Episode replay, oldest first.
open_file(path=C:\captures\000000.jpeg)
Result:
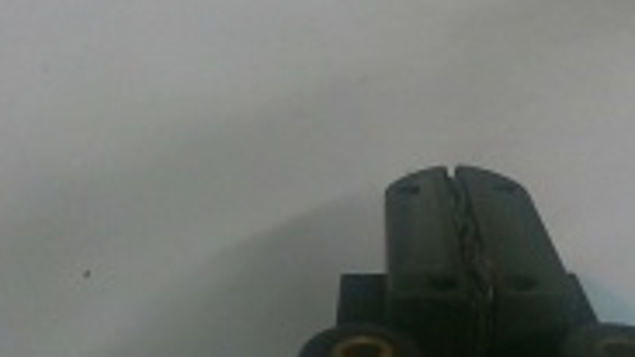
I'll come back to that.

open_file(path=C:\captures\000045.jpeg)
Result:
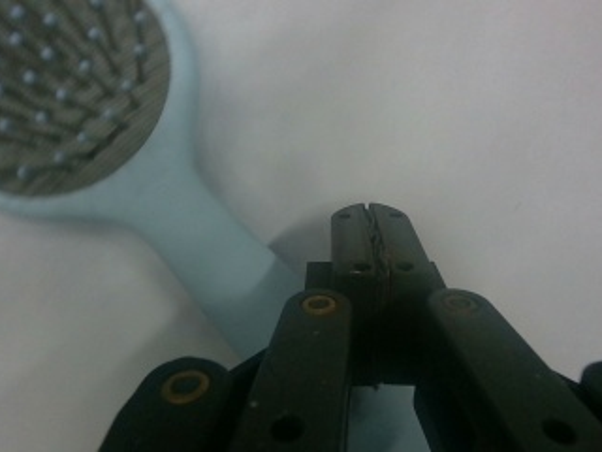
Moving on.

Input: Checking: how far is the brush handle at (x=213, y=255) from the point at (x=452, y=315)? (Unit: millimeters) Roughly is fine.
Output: 52
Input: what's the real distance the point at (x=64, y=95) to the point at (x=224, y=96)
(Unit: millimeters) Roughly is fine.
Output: 46
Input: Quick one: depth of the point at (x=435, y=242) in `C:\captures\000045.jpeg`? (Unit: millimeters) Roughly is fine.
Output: 120
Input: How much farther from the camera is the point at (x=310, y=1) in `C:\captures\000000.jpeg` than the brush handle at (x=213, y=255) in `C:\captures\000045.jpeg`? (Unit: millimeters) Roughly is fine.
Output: 64
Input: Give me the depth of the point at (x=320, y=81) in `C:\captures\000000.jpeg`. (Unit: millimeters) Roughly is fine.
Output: 148
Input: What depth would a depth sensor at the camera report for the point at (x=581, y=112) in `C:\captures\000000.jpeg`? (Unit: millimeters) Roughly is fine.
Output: 143
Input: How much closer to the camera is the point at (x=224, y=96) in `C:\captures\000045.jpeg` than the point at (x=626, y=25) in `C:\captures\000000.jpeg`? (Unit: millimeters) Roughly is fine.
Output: 26
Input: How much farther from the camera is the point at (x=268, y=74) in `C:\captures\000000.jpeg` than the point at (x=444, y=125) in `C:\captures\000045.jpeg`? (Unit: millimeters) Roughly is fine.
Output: 25
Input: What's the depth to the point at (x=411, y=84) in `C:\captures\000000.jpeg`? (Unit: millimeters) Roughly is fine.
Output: 147
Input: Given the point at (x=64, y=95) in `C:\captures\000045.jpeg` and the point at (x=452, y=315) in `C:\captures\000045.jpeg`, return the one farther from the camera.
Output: point at (x=64, y=95) in `C:\captures\000045.jpeg`
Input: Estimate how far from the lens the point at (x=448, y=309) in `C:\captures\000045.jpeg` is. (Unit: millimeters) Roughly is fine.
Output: 66
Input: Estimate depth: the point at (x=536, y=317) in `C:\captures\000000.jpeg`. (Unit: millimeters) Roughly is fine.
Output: 75
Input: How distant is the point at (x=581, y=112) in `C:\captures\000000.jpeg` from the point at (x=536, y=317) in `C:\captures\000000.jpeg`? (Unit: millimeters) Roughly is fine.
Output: 79
